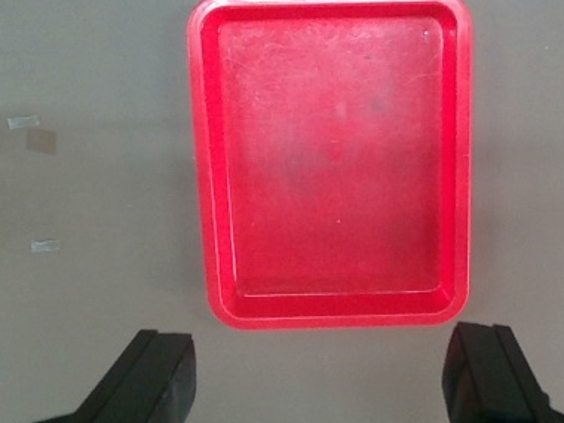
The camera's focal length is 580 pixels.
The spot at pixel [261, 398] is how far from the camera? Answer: 66.5 cm.
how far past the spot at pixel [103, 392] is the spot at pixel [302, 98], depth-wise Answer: 36.6 cm.
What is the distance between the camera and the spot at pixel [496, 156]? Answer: 55.5 cm.
